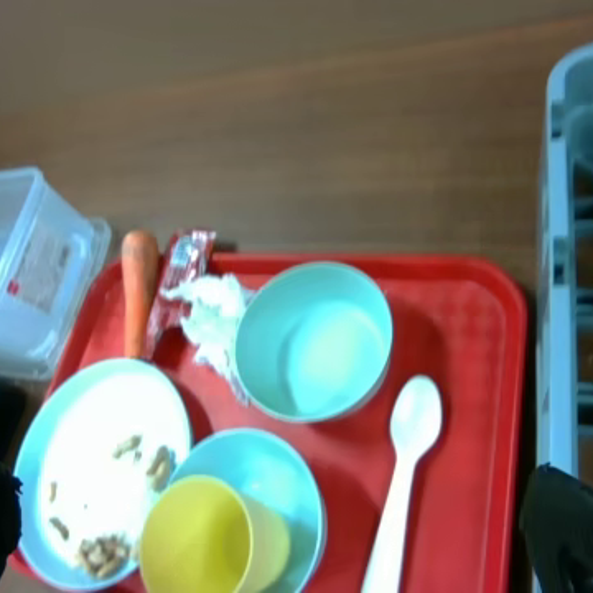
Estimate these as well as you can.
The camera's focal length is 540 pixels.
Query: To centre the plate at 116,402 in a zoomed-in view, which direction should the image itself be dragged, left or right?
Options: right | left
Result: right
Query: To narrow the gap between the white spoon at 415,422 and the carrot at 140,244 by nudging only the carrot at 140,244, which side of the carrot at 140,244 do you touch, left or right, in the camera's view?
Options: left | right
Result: left
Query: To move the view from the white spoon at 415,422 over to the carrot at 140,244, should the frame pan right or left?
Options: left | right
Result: left
